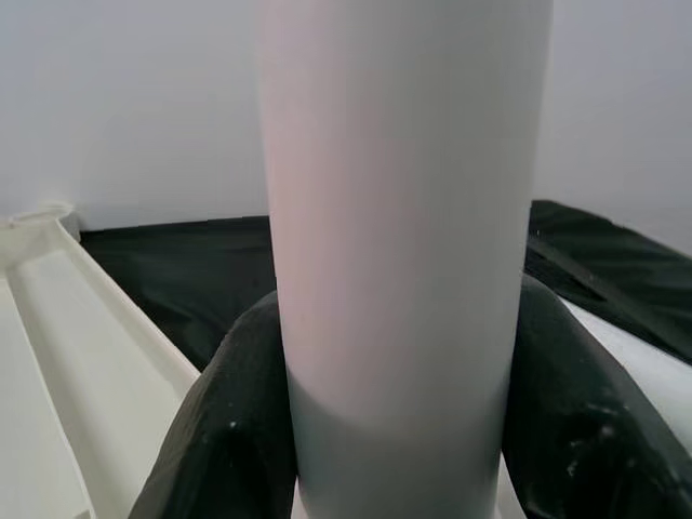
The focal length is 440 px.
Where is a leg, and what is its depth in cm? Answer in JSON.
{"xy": [401, 270], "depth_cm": 5.4}
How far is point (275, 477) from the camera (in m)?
0.06
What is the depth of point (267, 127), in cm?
6.1
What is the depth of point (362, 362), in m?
0.06
